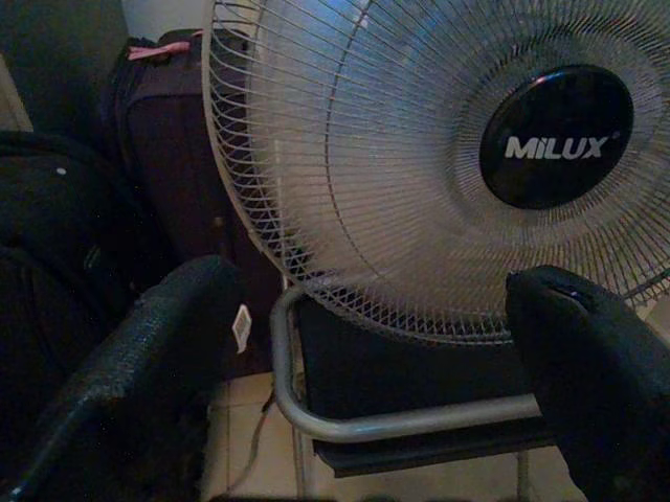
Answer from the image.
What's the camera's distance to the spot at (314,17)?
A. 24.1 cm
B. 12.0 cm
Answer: A
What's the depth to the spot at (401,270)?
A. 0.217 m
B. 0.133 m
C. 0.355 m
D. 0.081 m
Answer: C
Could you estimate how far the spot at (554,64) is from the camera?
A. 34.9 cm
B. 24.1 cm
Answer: B
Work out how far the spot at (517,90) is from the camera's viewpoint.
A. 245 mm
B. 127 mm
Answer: A
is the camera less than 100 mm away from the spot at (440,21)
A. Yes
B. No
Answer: B
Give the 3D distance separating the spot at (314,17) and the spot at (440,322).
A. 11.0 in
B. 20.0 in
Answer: A
